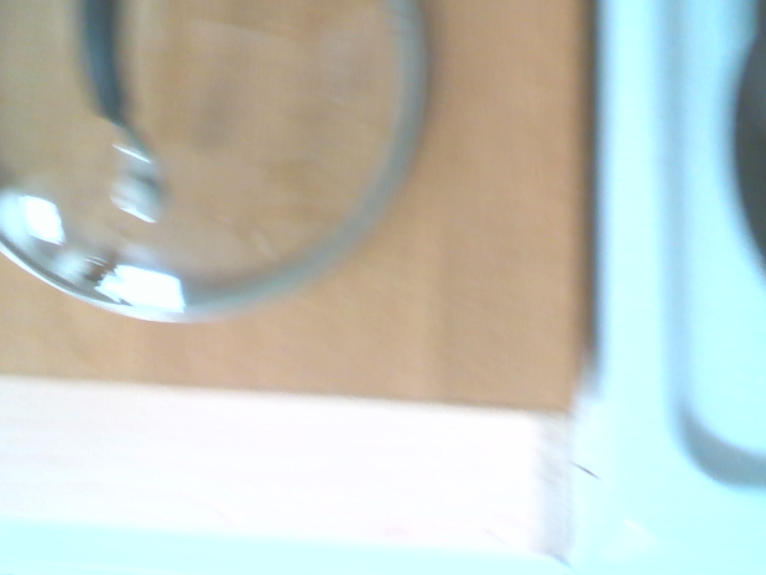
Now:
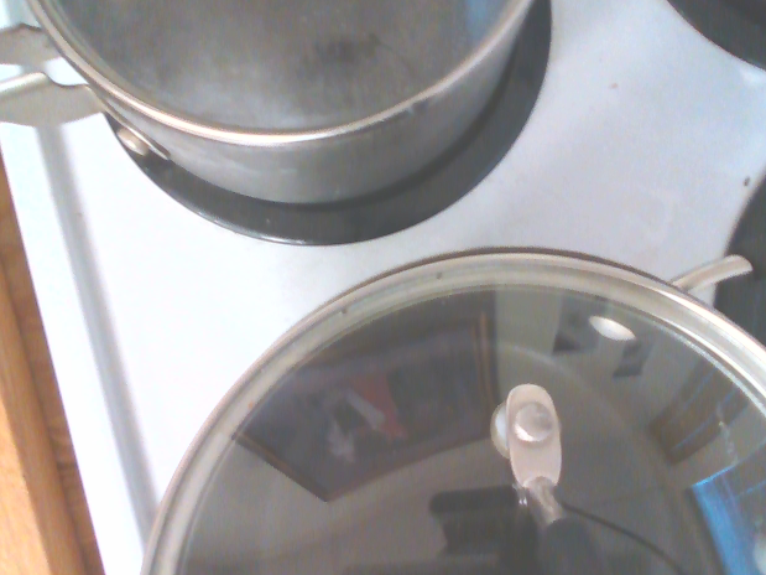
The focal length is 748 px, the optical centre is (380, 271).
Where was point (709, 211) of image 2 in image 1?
out of view
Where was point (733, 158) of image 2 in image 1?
out of view
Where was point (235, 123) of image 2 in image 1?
out of view
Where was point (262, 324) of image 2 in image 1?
out of view
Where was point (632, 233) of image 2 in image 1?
out of view
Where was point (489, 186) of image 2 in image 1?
out of view
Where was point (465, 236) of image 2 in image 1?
out of view
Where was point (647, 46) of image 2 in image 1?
out of view
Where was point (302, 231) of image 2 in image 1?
out of view
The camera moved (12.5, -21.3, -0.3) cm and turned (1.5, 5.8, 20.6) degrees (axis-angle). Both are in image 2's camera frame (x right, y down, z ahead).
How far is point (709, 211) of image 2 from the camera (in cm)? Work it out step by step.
In image 1: out of view, so can't triangulate
Depth by eye ≈ 29.9 cm
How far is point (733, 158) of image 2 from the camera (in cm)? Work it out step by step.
In image 1: out of view, so can't triangulate
Depth by eye ≈ 30.1 cm
